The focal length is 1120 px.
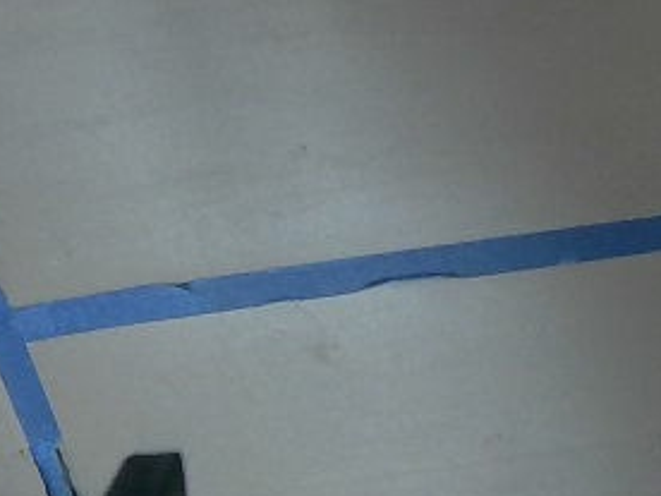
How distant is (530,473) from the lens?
0.977 ft

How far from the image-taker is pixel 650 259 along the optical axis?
0.870 feet

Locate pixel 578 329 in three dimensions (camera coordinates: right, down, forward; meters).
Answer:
(0.062, 0.020, 0.276)

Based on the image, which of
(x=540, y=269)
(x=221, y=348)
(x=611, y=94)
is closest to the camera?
(x=611, y=94)

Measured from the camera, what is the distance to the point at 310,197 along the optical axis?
0.269m

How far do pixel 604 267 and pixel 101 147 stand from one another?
12.3cm

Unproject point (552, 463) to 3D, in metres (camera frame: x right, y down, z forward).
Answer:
(0.059, 0.057, 0.295)

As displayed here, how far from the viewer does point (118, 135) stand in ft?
0.876

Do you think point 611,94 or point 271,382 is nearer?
point 611,94

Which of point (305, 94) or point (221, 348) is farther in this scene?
point (221, 348)

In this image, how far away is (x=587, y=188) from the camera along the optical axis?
25.8 cm

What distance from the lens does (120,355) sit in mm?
296

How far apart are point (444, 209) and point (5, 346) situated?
12.0 cm

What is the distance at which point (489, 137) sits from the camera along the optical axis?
25.6cm

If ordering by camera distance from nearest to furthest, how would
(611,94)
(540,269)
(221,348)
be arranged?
(611,94), (540,269), (221,348)

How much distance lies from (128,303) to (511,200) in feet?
0.327

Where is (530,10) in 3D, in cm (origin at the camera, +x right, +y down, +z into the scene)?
(4.4, -5.2, 24.1)

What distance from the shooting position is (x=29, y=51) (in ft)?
0.852

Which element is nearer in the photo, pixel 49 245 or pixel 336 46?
pixel 336 46

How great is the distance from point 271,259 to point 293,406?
4.3cm

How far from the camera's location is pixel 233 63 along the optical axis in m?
0.255

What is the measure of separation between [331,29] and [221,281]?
0.071 metres

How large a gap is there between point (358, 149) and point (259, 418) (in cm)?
8.1
